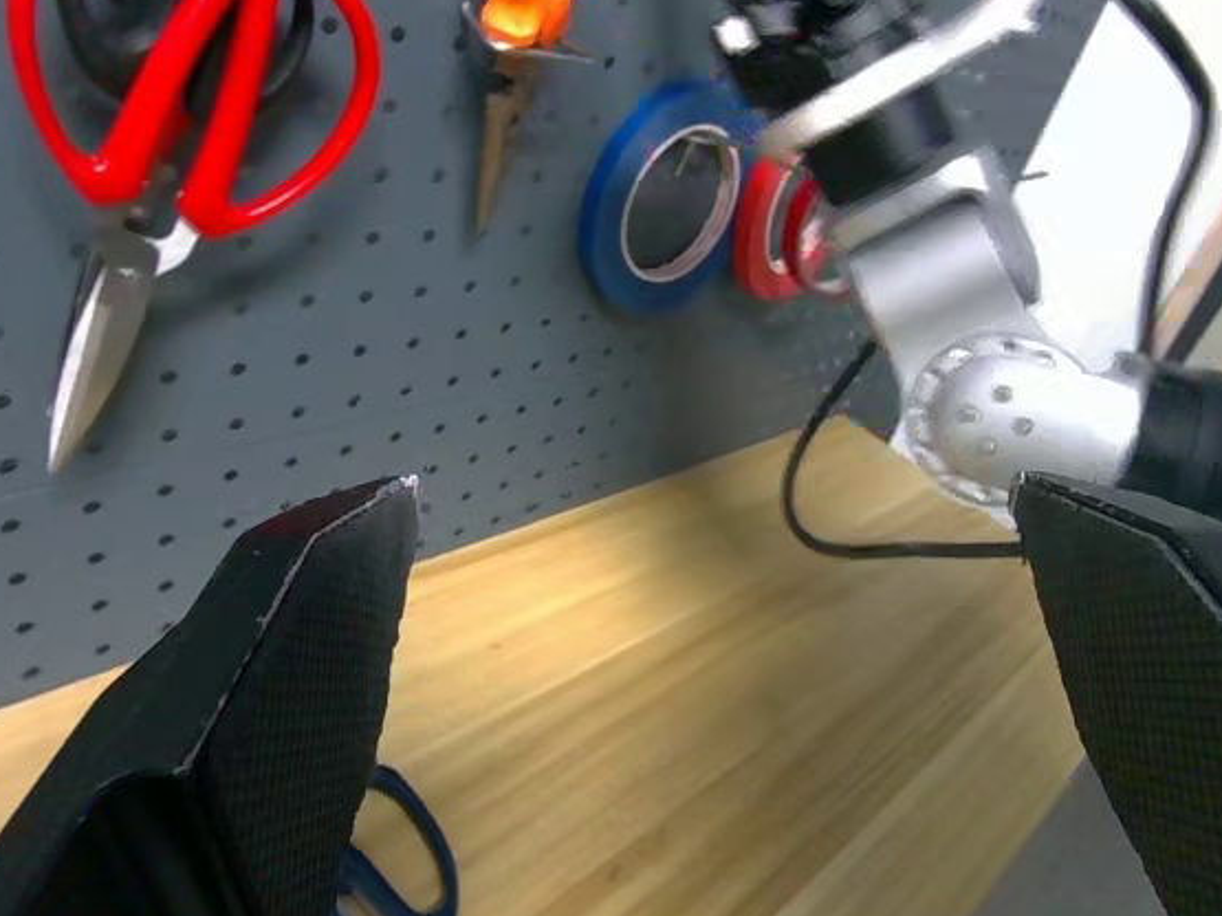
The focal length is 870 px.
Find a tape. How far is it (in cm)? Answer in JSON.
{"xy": [710, 113], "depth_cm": 38.8}
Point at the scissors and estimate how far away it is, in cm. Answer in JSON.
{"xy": [382, 901], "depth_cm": 30.8}
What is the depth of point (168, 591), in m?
0.350
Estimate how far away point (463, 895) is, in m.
0.325
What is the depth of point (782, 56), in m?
0.277
